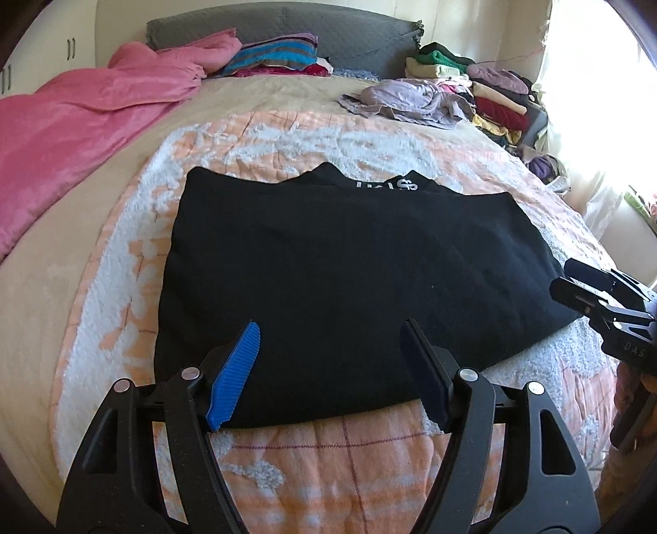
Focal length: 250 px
Along the camera's viewing axis, the point at x=504, y=355 is 14.9 centimetres out.
The segment joining the point at x=144, y=383 and the point at x=198, y=240 has a length of 11.0 centimetres.
The scene depth at the point at x=144, y=383 is 11.9 centimetres.
In this photo, of the point at x=430, y=100 and the point at x=511, y=247, the more distant one is the point at x=430, y=100.
The scene depth at the point at x=217, y=261 is 16.0 centimetres.
The point at x=339, y=132 is at a depth of 44.1 centimetres.
The distance between the lens and the point at x=198, y=240 is 16.8 centimetres.
